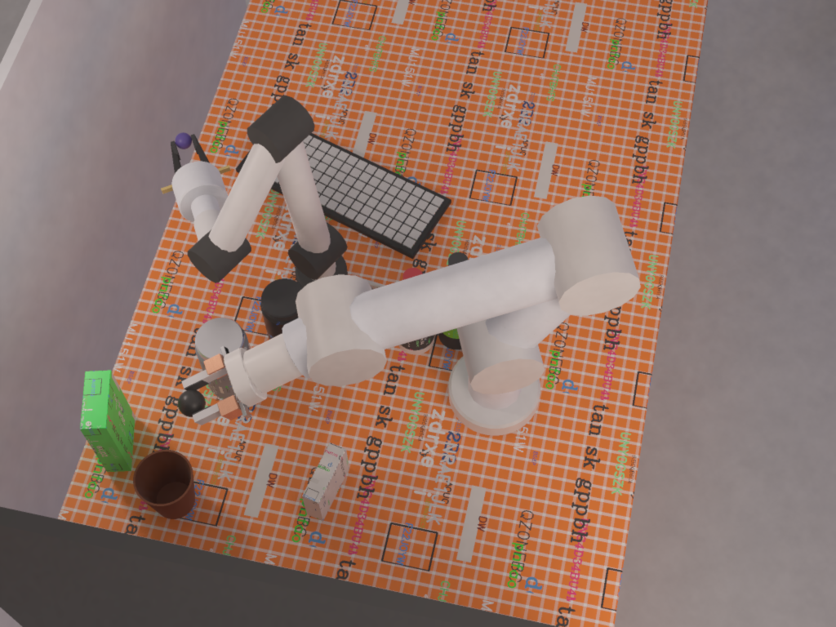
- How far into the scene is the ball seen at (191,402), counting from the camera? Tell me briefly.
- It's about 1.81 metres away.
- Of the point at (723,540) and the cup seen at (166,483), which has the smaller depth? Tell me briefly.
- That's the cup seen at (166,483).
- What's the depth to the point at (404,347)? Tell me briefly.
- Looks like 2.04 metres.
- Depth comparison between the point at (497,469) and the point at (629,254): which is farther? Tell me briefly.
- Probably the point at (497,469).
